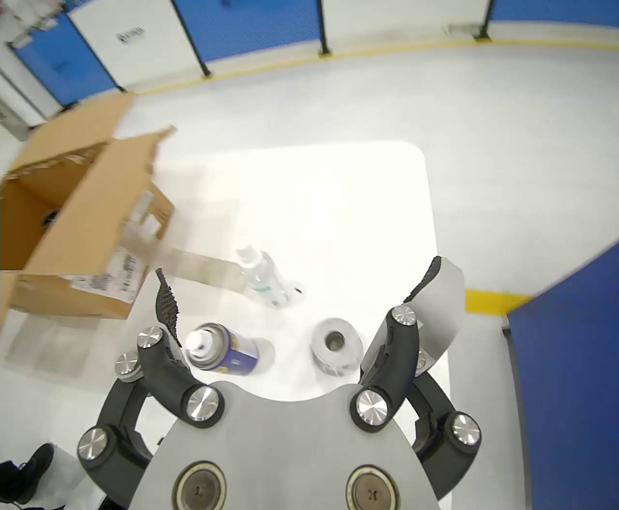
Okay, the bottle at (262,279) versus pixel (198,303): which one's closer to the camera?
bottle at (262,279)
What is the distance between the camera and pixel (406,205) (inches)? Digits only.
14.1
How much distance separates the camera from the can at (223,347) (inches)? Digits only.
8.4
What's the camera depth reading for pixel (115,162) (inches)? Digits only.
12.1
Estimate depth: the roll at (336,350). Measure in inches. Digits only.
8.7
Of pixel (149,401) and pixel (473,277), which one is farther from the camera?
pixel (473,277)
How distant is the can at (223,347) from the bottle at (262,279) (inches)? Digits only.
2.9
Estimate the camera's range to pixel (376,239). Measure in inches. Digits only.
13.3
